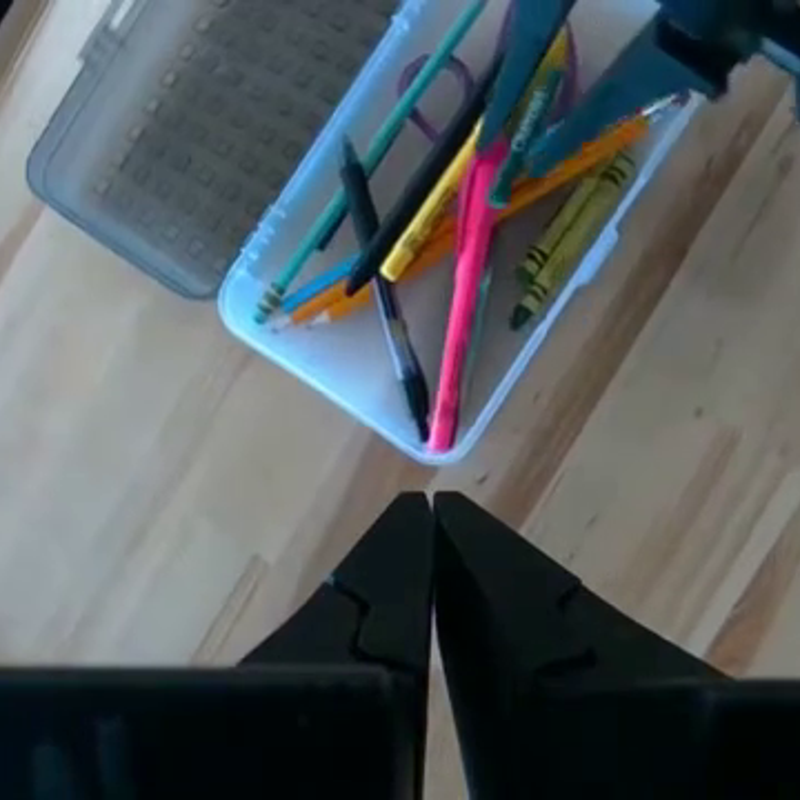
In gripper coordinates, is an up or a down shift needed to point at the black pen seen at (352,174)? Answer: Up.
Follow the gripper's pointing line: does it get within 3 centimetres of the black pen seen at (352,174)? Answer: No.
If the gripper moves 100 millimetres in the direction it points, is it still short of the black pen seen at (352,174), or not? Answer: Yes.
